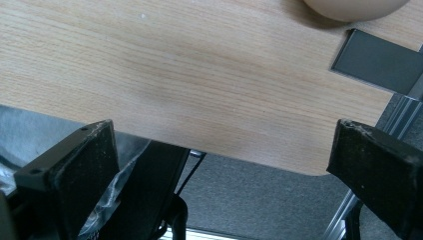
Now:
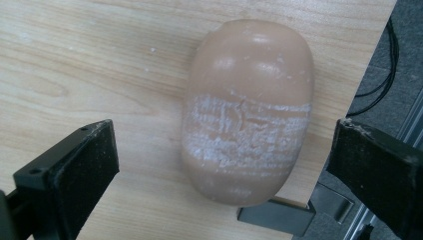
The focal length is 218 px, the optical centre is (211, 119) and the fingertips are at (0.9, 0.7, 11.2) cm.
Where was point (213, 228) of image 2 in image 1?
[297, 87]
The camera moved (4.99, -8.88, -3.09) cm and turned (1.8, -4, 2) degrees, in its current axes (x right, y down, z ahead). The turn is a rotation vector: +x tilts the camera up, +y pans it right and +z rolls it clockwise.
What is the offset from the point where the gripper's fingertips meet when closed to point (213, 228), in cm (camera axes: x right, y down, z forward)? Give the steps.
Same point in image 1: (297, 87)
Lens distortion: small
With the camera's turn undone = (297, 87) rotated by (-1.8, 4, -2) degrees = (314, 90)
Shift in y = 90 - 228 = -138 px
Pixels from centre = 90 - 119 = -29 px
Depth = (focal length * move down - pixels from centre * move ahead) / shift = (218 * (-8.88) - (-29) * (-3.09)) / (-138) = (-1935.84 - 89.61) / (-138) = -2025.45 / (-138) = 14.7 cm
Right of the camera = (x - centre x) * depth / focal length = (213 - 211) * 14.7 / 218 = 0.1 cm
Down from the camera = (y - centre y) * depth / focal length = (228 - 119) * 14.7 / 218 = 7.3 cm
From the fingertips = (right, down, depth) - fingertips = (0.1, 7.3, 14.7) - (0.9, 0.7, 11.2) = (-0.8, 6.6, 3.5) cm
Between the fingers? no
